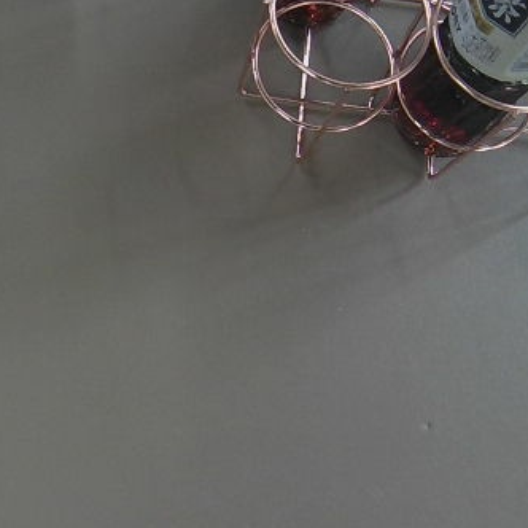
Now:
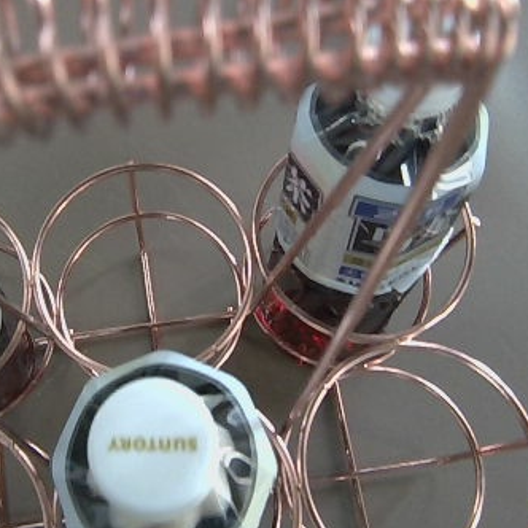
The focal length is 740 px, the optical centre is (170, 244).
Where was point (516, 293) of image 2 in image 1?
out of view
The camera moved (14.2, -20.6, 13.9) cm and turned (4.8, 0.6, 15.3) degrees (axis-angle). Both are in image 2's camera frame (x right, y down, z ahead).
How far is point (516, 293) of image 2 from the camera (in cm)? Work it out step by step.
Same point in image 1: out of view, so can't triangulate
Depth by eye: about 39.9 cm
